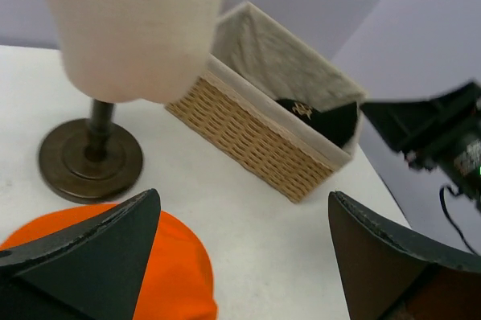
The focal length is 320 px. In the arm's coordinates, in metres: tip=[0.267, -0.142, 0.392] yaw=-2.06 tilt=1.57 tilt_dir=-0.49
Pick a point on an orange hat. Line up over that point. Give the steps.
Orange hat: at (175, 308)
Going straight down, the gripper lands at: (170, 277)
Gap right in the picture ≈ 0.009 m
Gap up in the picture ≈ -0.020 m
Picture right, in the arm's axes = (cos(yaw), sin(yaw)) = (cos(-2.06), sin(-2.06)) = (-0.470, -0.883)
Picture up, in the arm's axes = (-sin(yaw), cos(yaw)) = (0.883, -0.470)
Move = gap right × picture right + gap up × picture up = 0.009 × (-0.470, -0.883) + (-0.020) × (0.883, -0.470) = (-0.022, 0.001) m
New position = tip + move = (0.267, -0.142) + (-0.022, 0.001) = (0.245, -0.141) m
Distance to move = √((-0.022)² + 0.001²) = 0.022 m
Lined up before moving (within 0.02 m)? 0.022 ≥ 0.02, so no
